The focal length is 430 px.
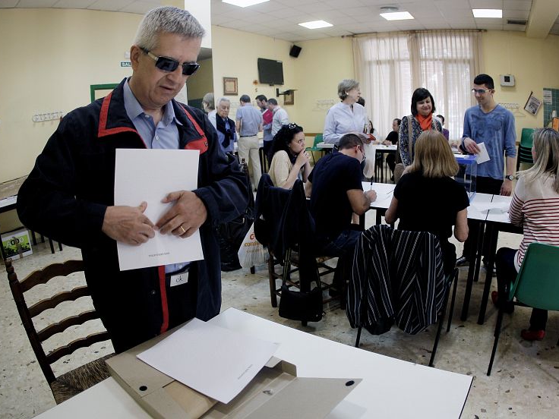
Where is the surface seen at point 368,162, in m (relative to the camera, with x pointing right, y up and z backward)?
(0.92, 0.49, -4.42)

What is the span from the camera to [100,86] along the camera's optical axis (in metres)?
5.15

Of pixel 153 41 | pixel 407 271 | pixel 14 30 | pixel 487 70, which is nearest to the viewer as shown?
pixel 153 41

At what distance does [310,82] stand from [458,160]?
24.9ft

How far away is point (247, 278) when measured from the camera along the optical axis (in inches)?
146

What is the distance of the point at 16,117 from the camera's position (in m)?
4.65

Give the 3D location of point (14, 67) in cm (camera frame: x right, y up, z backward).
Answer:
(-283, 152, -460)

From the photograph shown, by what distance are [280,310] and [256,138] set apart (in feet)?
16.5

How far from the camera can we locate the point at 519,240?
14.4 feet

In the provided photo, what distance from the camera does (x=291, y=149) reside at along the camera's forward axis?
360 centimetres

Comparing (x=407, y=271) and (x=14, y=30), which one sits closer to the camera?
(x=407, y=271)

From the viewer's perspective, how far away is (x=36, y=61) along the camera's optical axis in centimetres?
480

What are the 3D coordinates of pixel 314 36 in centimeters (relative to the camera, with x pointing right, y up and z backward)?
(79, 388, -958)

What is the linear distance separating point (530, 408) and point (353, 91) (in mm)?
3354

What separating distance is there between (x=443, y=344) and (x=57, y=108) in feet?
15.7

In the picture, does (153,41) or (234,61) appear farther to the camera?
(234,61)

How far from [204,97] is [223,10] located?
5.58 ft

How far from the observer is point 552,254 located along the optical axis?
205cm

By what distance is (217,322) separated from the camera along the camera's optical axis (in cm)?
122

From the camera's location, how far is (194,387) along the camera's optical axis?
0.83m

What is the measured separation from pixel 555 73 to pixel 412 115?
6029mm

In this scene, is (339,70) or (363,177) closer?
(363,177)

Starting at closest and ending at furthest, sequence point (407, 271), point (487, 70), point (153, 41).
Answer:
point (153, 41) → point (407, 271) → point (487, 70)
